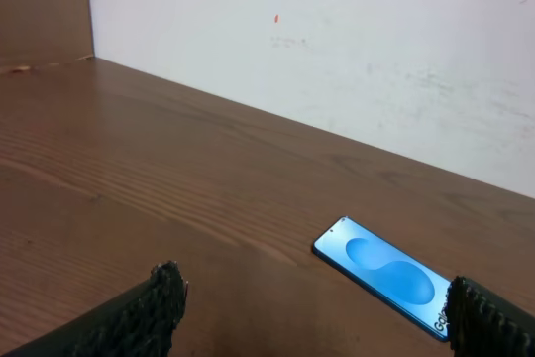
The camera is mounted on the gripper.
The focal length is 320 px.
| the phone at (397, 279) lateral offset relative to the gripper | right: 8.5 cm |
| the phone at (397, 279) axial distance ahead of gripper | 18.1 cm |
